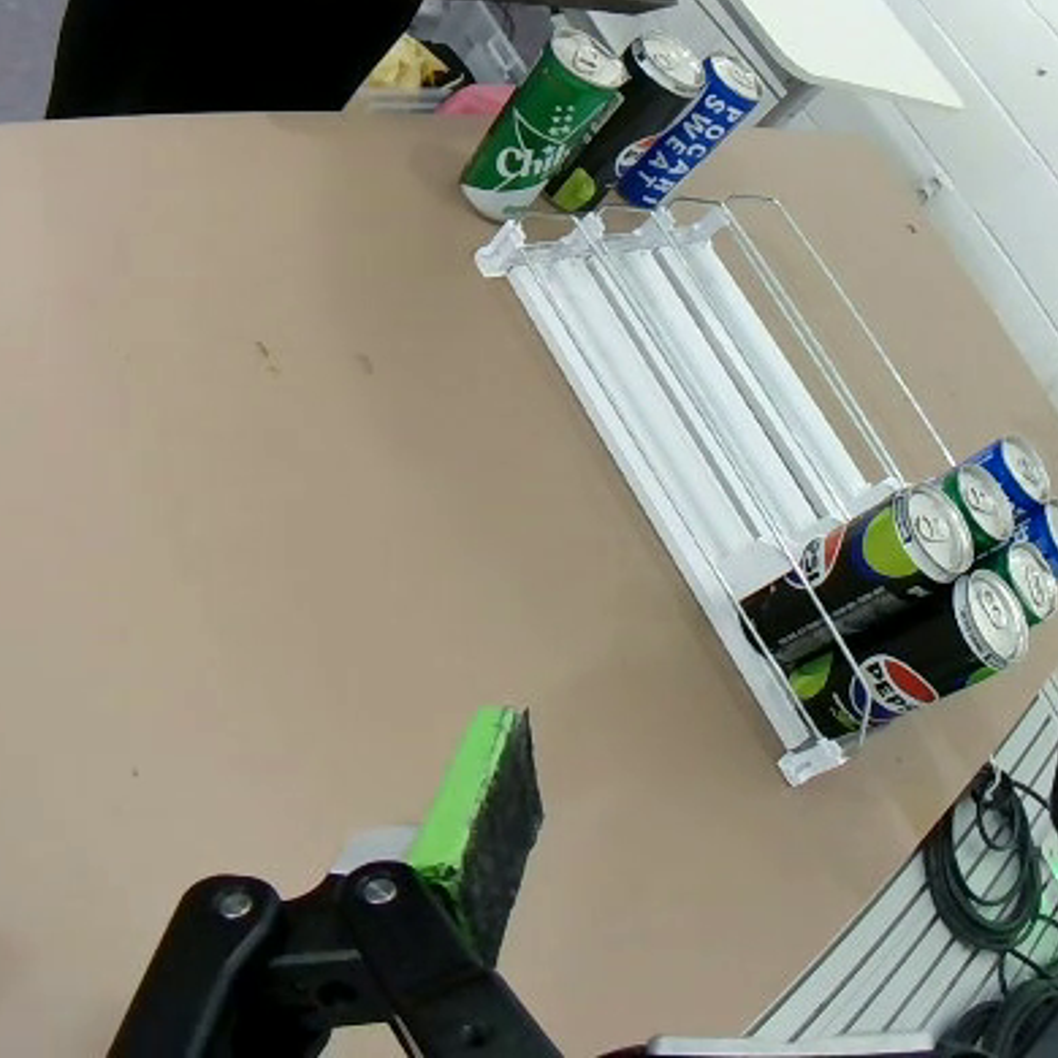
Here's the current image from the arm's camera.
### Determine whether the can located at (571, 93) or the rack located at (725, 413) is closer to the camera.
the can

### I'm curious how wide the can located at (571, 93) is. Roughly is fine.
0.05 metres

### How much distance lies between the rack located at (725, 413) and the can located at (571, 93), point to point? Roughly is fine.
0.24 metres

